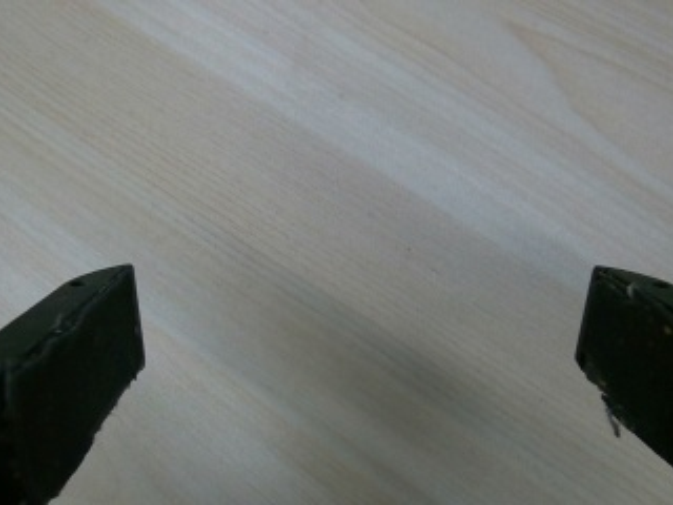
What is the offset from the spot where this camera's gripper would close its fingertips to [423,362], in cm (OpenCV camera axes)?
(2.2, 2.7, 2.9)

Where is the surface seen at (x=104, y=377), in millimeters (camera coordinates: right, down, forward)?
(-40, 22, 77)

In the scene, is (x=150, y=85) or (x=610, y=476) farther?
(x=150, y=85)

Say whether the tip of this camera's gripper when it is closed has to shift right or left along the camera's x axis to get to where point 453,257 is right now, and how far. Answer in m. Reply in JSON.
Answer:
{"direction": "right", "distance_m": 0.033}

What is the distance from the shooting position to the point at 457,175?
15.1 cm

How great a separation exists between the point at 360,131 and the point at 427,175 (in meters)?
0.03

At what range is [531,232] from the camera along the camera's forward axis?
0.15 m

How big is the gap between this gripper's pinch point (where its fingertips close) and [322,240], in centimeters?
3.8

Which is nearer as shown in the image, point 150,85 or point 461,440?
point 461,440

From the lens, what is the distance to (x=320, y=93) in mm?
157

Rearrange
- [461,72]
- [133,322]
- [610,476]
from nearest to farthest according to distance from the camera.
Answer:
1. [133,322]
2. [610,476]
3. [461,72]

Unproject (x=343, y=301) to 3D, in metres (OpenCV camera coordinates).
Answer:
(0.002, 0.016, 0.145)

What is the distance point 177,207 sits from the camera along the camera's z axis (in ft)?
0.49

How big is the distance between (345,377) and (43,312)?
9.1 cm

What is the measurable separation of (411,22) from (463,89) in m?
0.03

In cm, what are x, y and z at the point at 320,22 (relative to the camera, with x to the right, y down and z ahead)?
(-0.6, -8.2, 16.2)

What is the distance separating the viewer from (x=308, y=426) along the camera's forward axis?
0.454ft

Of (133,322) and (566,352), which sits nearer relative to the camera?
(133,322)

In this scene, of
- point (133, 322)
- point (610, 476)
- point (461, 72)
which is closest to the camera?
point (133, 322)

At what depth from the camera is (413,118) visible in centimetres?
15.5

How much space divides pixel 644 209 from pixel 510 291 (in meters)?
0.05

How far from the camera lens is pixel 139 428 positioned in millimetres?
138

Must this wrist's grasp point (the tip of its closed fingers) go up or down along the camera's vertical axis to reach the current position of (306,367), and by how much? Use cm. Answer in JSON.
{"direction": "down", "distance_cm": 2.9}

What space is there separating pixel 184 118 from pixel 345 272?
7.7 cm

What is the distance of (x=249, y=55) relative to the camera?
0.16m

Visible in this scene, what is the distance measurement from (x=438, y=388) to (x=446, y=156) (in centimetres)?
7.4

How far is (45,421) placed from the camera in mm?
61
